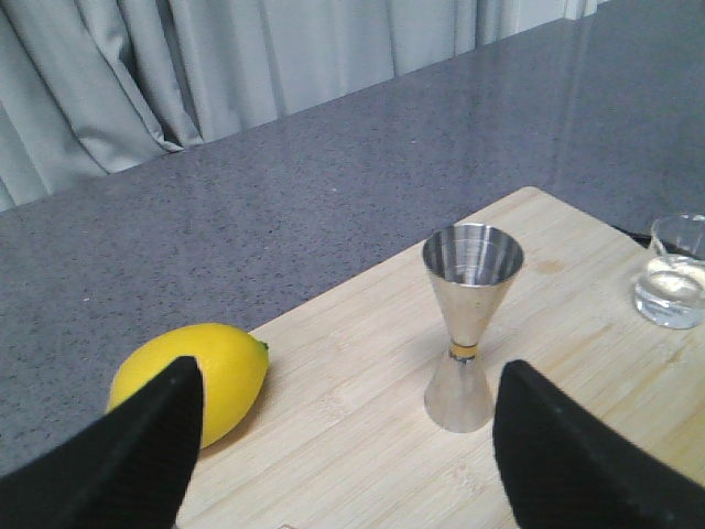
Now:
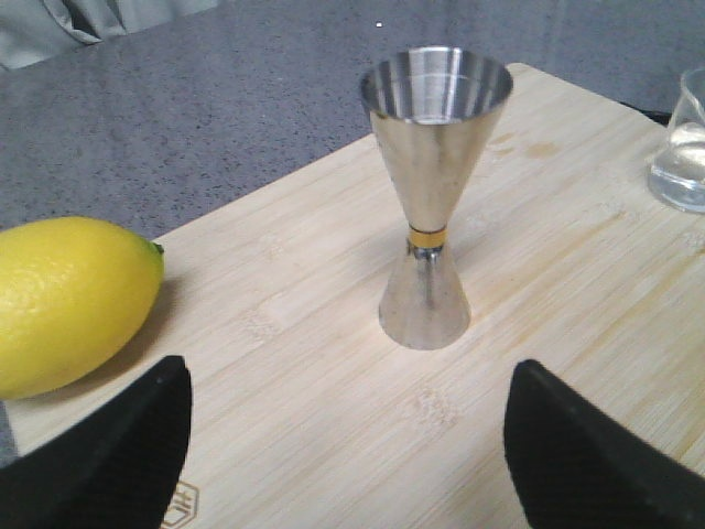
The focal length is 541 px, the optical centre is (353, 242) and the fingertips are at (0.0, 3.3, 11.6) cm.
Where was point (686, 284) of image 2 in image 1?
[658, 387]
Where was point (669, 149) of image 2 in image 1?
[646, 275]
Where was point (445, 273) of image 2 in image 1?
[476, 375]
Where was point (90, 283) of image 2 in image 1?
[227, 375]
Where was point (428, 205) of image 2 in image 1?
[466, 330]
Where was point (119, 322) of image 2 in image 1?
[241, 403]
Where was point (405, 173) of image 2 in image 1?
[452, 311]
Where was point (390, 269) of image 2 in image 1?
[432, 365]
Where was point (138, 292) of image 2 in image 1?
[254, 380]
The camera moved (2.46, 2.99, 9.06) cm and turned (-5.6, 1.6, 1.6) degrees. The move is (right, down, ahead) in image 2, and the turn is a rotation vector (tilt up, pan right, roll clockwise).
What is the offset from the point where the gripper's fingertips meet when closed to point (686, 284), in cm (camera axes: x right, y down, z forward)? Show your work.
Same point in image 1: (658, 387)
Lens distortion: small
Without the rotation = (658, 387) rotated by (5.6, -1.6, -1.6) degrees = (636, 322)
Shift in x = 636 - 686 = -50 px
Pixels from centre = 636 - 353 = 283 px
Depth = (focal length * move right - pixels from centre * move ahead) / shift = (541 * 2.46 - 283 * 9.06) / (-50) = (1330.86 - 2563.98) / (-50) = -1233.12 / (-50) = 24.7 cm
Right of the camera = (x - centre x) * depth / focal length = (686 - 353) * 24.7 / 541 = 15.2 cm
Down from the camera = (y - centre y) * depth / focal length = (284 - 242) * 24.7 / 541 = 1.9 cm
From the fingertips = (right, down, depth) - fingertips = (15.2, 1.9, 24.7) - (0.0, 3.3, 11.6) = (15.2, -1.4, 13.1) cm
Between the fingers? no
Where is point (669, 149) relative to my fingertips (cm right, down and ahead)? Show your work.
Same point in image 1: (646, 275)
Lens distortion: small
Without the rotation = (646, 275) rotated by (5.6, -1.6, -1.6) degrees = (627, 214)
Shift in y = 214 - 149 = 65 px
Pixels from centre = 214 - 242 = -28 px
Depth = (focal length * move down - pixels from centre * move ahead) / shift = (541 * 2.99 - (-28) * 9.06) / 65 = (1617.59 - (-253.68)) / 65 = 1871.27 / 65 = 28.8 cm
Right of the camera ≈ 16.6 cm
Down from the camera ≈ -4.9 cm
From the fingertips = (right, down, depth) - fingertips = (16.6, -4.9, 28.8) - (0.0, 3.3, 11.6) = (16.6, -8.2, 17.2) cm
Between the fingers? no
